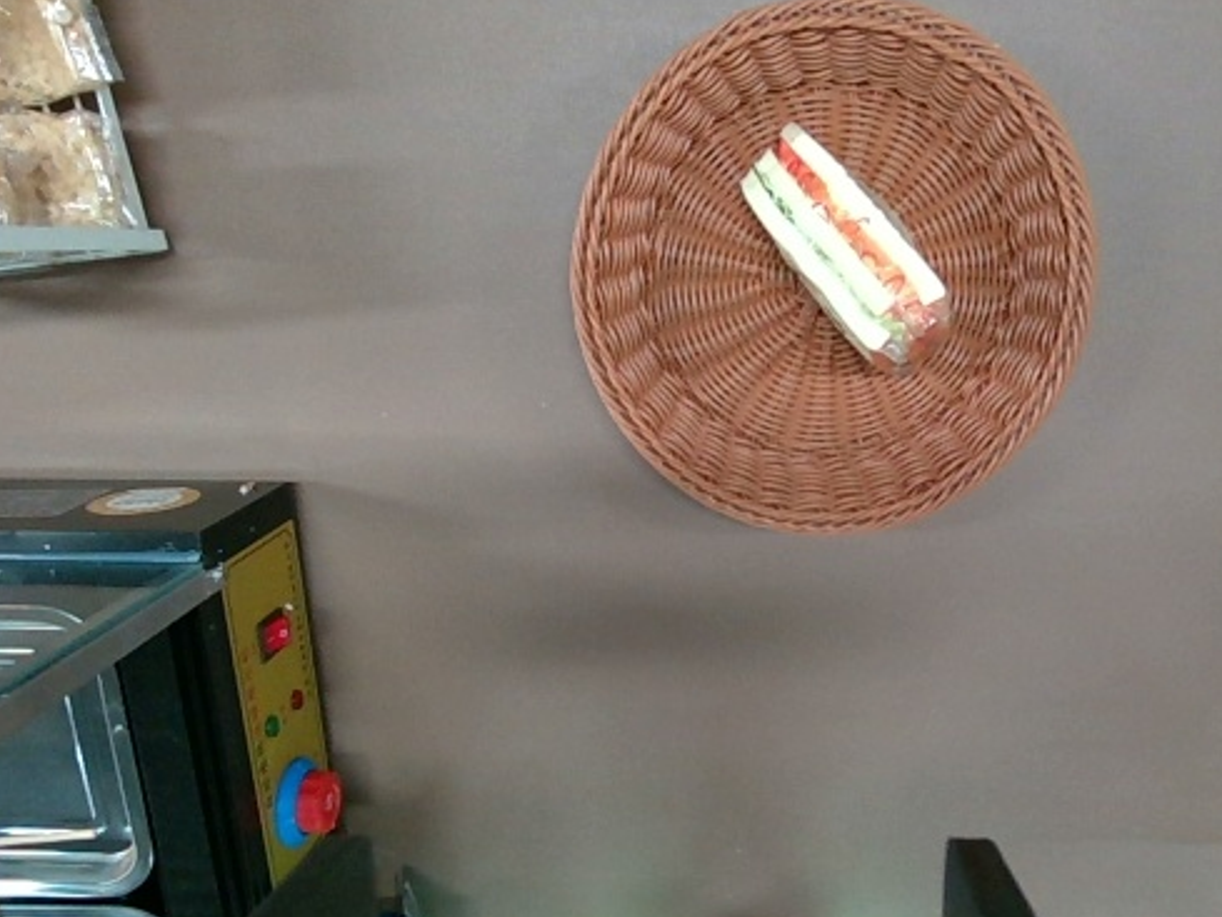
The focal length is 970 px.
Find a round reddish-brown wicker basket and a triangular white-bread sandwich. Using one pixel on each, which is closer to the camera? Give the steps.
Round reddish-brown wicker basket: pixel (683, 371), depth: about 60.4 cm
Triangular white-bread sandwich: pixel (843, 246), depth: about 49.8 cm
Comparison: 49.8 < 60.4
Closer: triangular white-bread sandwich
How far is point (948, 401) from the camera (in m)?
0.60
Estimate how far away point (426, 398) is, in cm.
62.6
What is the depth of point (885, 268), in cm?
48.4
